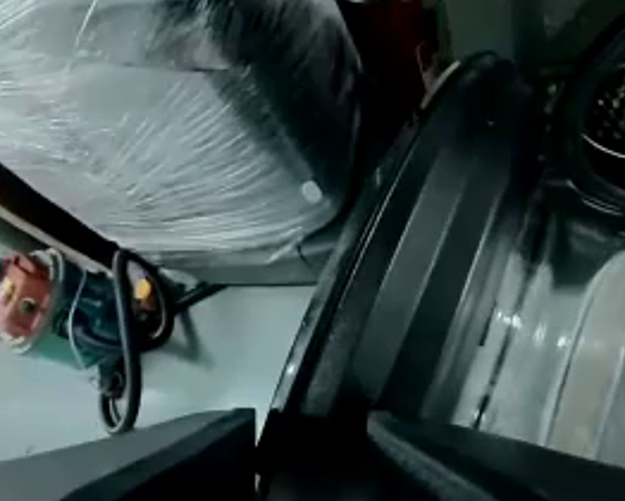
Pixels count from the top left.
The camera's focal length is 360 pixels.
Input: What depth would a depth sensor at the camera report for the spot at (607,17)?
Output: 21.3 cm
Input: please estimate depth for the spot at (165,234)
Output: 73.7 cm
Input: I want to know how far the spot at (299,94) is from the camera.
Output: 54.4 cm
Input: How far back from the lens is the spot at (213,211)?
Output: 63.6 cm
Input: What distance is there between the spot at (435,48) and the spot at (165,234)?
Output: 78.2 cm
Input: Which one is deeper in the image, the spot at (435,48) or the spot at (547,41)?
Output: the spot at (435,48)
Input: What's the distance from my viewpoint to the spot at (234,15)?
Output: 41.1 cm
